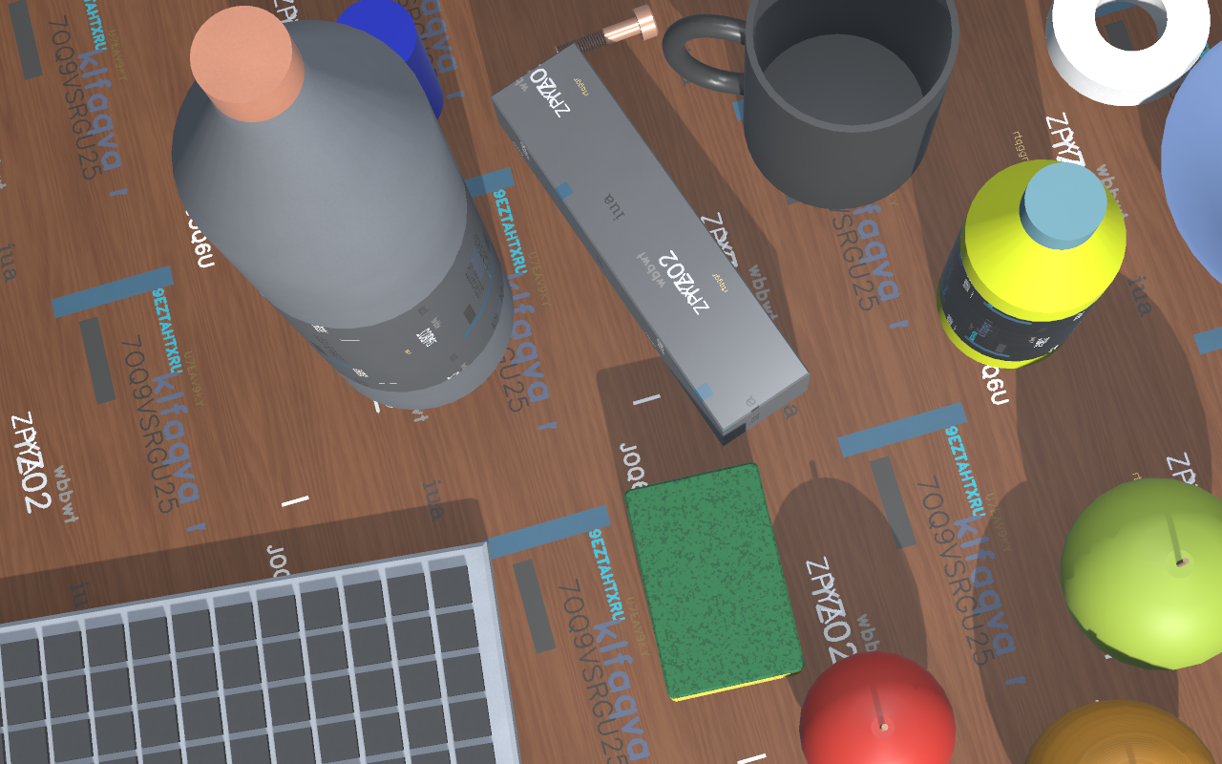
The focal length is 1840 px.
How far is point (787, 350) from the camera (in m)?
0.78
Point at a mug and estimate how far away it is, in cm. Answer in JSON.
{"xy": [832, 84], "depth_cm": 84.2}
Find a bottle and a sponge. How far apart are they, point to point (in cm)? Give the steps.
Bottle: pixel (1029, 262), depth ≈ 69.9 cm
Sponge: pixel (713, 582), depth ≈ 76.7 cm
Difference in the image plane ≈ 17.4 cm
Depth difference = 76.7 − 69.9 = 6.8 cm
Straight-line distance = √(difference in the image plane² + depth difference²) = √(17.4² + 6.8²) = 18.7 cm
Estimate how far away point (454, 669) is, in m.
0.78
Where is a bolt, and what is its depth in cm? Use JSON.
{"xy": [620, 31], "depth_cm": 84.6}
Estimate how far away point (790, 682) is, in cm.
79.1
